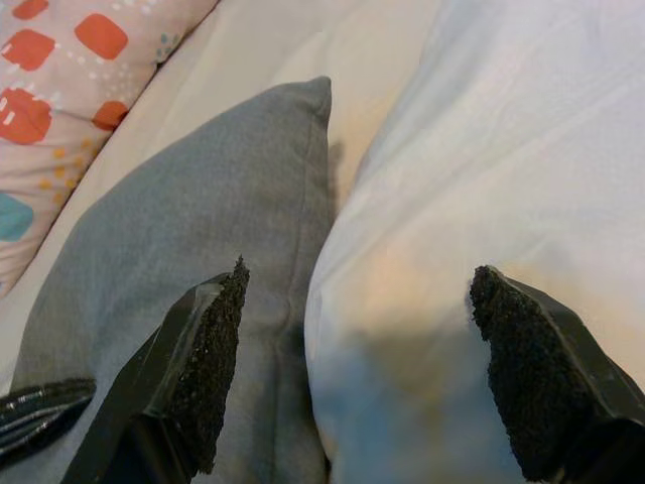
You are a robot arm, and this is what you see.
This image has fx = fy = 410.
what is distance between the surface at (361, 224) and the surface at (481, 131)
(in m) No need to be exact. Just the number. 0.06
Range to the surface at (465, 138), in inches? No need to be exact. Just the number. 6
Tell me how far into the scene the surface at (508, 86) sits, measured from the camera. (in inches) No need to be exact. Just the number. 6
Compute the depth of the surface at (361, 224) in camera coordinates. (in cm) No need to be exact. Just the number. 16
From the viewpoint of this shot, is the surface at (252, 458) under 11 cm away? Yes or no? no
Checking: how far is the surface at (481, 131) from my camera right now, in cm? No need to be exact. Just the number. 15
